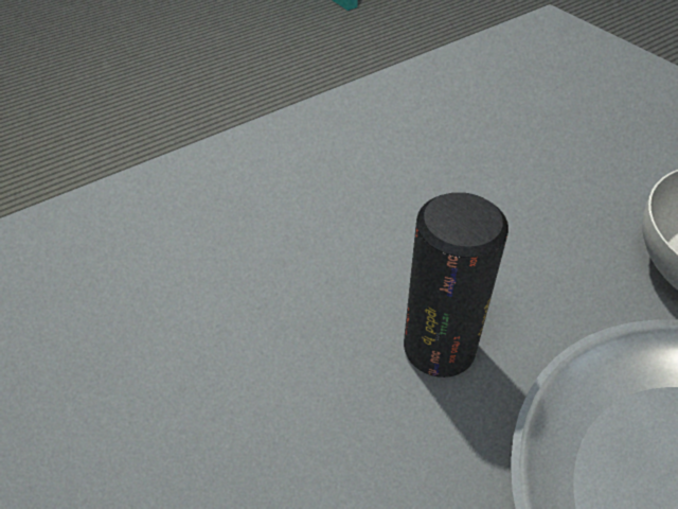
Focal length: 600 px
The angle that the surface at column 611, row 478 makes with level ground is 0°.
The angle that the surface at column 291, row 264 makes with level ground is 0°.
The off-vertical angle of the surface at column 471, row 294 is 0°.
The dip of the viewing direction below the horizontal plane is 47°.
